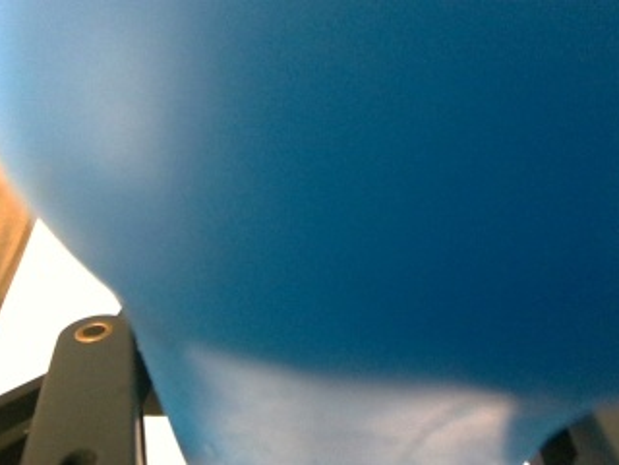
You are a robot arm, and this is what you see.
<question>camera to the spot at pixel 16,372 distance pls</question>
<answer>16.6 cm</answer>
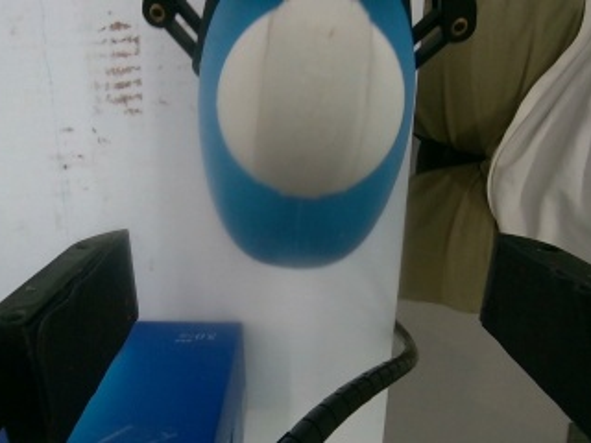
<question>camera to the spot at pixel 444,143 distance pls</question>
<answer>50.3 cm</answer>
